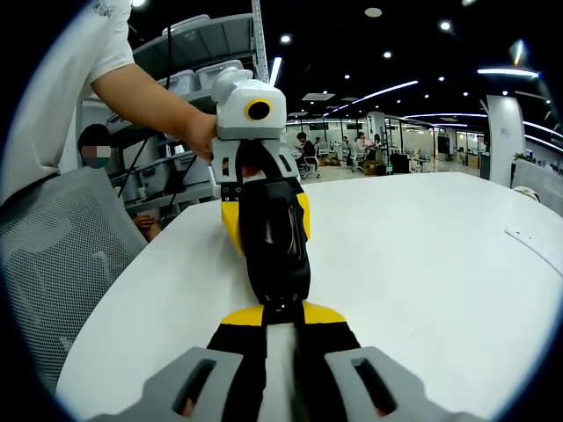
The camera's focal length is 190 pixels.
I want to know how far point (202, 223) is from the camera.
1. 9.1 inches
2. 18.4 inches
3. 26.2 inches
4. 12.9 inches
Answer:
4.
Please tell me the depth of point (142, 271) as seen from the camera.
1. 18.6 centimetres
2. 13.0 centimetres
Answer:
1.
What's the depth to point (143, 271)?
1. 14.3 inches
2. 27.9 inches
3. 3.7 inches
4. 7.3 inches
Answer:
4.
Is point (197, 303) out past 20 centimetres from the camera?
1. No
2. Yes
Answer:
1.
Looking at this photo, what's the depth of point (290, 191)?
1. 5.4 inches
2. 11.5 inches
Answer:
1.
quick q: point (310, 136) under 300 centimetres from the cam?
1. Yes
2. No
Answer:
2.
